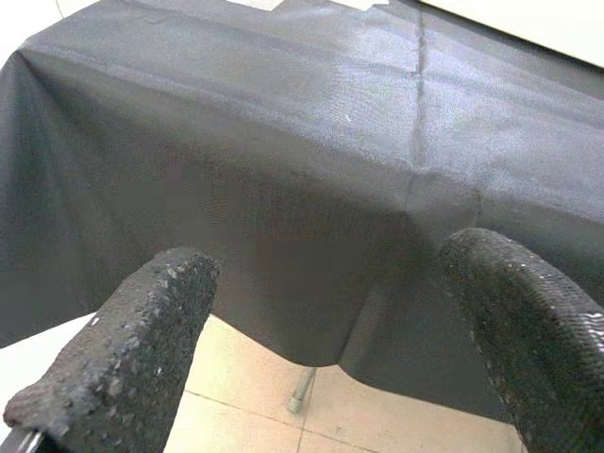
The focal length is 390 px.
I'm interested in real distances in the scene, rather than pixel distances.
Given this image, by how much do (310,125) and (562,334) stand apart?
0.214 meters

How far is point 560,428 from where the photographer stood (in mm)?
64

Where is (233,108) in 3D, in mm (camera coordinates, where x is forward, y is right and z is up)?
(261, -53, 80)

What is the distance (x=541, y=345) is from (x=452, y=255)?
3.6 centimetres

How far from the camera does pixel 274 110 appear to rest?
261 mm

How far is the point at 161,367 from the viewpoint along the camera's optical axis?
0.224 feet

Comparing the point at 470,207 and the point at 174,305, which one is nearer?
the point at 174,305

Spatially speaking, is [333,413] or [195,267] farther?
[333,413]

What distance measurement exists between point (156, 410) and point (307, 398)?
2.623 feet

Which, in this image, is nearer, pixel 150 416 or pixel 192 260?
pixel 150 416

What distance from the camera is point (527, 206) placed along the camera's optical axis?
22.7 cm

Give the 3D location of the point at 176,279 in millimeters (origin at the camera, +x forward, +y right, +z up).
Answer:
(77, -27, -11)

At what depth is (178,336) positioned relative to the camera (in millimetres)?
76

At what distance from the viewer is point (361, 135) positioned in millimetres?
255

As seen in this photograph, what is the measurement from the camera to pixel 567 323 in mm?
62

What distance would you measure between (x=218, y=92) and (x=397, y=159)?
132 millimetres

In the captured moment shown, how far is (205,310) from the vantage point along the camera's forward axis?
95mm

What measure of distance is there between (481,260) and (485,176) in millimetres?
172

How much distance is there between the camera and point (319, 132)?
0.250 meters

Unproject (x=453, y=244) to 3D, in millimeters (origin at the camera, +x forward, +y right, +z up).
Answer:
(100, 37, -5)

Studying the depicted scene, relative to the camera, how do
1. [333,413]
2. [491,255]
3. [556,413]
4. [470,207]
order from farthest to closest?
[333,413], [470,207], [491,255], [556,413]

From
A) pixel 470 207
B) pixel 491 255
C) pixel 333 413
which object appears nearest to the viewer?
pixel 491 255
